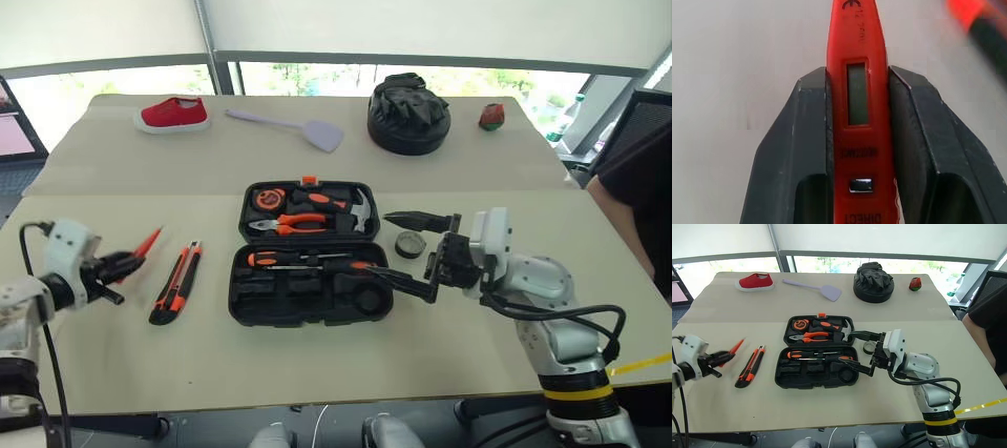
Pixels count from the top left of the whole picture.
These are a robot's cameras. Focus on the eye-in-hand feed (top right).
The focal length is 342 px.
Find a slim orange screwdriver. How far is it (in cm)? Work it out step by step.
Position in the image: (856, 53)
Endpoints: (827, 72), (887, 70)
Size in the image = √((887 − 827)² + (72 − 70)²) = 60 px
Actual size ≈ 1.6 cm
Depth = focal length × actual size / size in the image = 342 × 1.6 / 60 = 9.1 cm
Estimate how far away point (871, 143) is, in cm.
8.2
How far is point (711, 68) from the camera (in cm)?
13.4
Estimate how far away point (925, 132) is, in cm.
6.7
